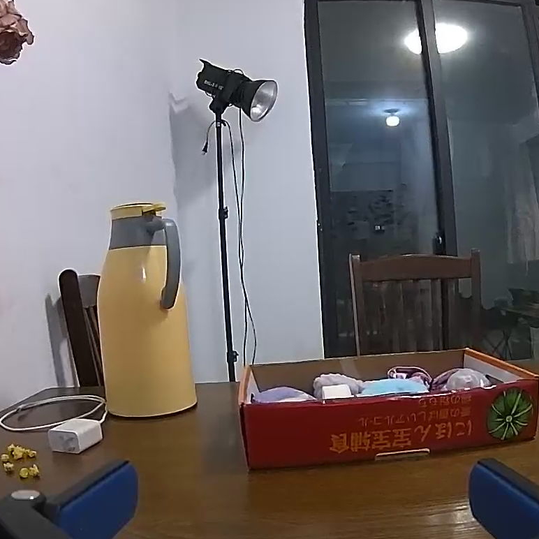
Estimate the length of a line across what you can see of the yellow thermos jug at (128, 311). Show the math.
True size: about 13.2 cm
Opposite edges: (97, 315), (186, 305)
Apparent size = sqrt((186 - 97)^2 + (315 - 305)^2) = 90 px
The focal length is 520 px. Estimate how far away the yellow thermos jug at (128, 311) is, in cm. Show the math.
Distance = focal length * true size / apparent size = 520 * 13.2 / 90 = 76.3 cm
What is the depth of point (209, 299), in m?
2.220
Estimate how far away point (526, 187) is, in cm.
228.6
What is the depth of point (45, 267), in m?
0.997
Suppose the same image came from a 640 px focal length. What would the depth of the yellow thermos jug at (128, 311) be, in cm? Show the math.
Distance = focal length * true size / apparent size = 640 * 13.2 / 90 = 93.9 cm
